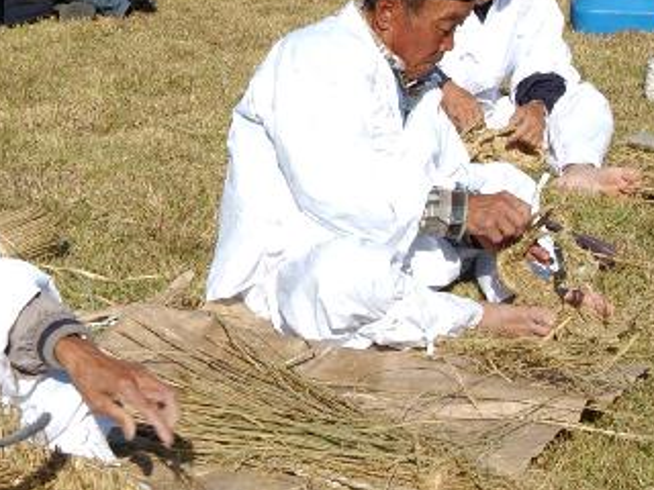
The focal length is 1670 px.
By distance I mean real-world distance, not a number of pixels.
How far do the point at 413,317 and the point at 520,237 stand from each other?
1.98 ft

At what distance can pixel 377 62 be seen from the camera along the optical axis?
4366mm

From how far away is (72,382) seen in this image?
3303 mm

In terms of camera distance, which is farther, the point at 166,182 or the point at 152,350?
the point at 166,182

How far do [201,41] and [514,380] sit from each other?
4715 millimetres

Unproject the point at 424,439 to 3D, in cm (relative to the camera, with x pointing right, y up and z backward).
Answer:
(22, -44, -387)

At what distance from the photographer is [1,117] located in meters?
7.09

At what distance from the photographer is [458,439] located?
154 inches

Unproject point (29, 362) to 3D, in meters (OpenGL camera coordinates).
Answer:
(-0.60, -0.24, -3.35)

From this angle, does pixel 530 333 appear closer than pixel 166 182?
Yes

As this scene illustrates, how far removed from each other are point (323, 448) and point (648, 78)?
4.13 meters

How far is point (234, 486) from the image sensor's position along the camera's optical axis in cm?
365

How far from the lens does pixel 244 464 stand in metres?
3.74

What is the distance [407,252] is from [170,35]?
4343mm

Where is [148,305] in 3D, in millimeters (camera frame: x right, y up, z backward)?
(-492, -167, -4580)

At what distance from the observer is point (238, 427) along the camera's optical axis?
3826 millimetres

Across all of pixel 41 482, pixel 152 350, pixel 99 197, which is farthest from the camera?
pixel 99 197

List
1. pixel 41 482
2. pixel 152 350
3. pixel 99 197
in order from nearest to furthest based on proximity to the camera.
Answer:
pixel 41 482 → pixel 152 350 → pixel 99 197

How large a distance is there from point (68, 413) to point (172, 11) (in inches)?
244

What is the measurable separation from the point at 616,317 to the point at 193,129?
8.39ft

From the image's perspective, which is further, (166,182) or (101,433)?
(166,182)

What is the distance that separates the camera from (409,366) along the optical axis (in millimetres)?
4306

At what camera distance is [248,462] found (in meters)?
3.74
